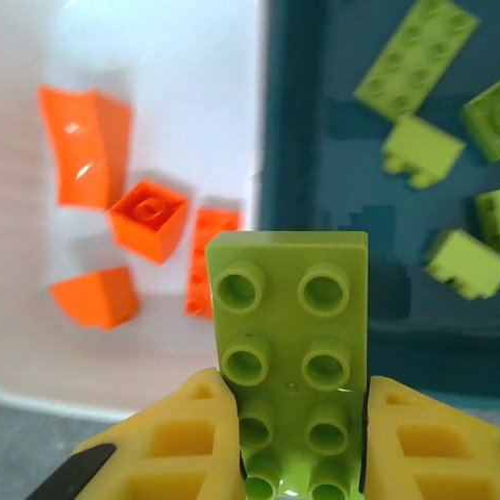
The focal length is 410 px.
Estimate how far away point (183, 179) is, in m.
0.24
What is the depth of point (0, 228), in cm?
22.9
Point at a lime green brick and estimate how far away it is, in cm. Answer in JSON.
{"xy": [460, 260], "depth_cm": 19.3}
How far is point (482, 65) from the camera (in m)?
0.21
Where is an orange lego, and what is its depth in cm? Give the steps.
Position in the image: (88, 124)
Edges: (76, 205), (86, 93)
Apparent size = sqrt((86 - 76)^2 + (205 - 93)^2) = 112 px
Real size: about 6.4 cm
Distance = focal length * real size / apparent size = 410 * 6.4 / 112 = 23.4 cm
